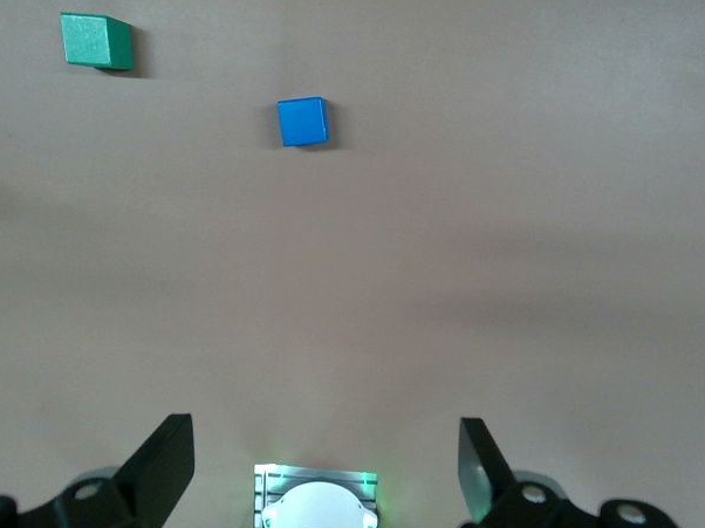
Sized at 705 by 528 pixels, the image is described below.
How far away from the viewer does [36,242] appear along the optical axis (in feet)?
1.993

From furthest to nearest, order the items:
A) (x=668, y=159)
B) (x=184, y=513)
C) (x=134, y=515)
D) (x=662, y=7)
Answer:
1. (x=184, y=513)
2. (x=668, y=159)
3. (x=662, y=7)
4. (x=134, y=515)

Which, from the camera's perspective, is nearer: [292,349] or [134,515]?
[134,515]

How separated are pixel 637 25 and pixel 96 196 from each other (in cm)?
68.9

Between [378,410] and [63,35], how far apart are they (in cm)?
61.0

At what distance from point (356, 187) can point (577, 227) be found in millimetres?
295

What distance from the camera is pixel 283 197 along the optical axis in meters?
0.582

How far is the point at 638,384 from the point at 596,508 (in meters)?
0.238

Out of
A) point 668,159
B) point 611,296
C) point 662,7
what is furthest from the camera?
point 611,296

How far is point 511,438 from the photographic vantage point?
69.3 cm

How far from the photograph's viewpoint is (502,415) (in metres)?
0.680

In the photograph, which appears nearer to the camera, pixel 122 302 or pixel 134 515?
pixel 134 515

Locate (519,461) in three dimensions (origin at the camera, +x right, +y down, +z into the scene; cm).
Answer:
(26.4, 31.3, 70.8)

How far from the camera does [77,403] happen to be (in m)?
0.686

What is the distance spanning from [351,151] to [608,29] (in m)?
0.329

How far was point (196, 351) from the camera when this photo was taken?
2.148 feet

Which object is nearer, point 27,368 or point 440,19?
point 440,19

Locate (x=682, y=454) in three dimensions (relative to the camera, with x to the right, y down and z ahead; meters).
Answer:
(0.520, 0.301, 0.698)

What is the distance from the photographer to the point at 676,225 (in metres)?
0.584

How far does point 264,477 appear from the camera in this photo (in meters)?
0.725

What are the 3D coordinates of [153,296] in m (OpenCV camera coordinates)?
(-0.274, 0.045, 0.629)

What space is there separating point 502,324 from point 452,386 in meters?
0.120

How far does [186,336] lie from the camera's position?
0.647 metres
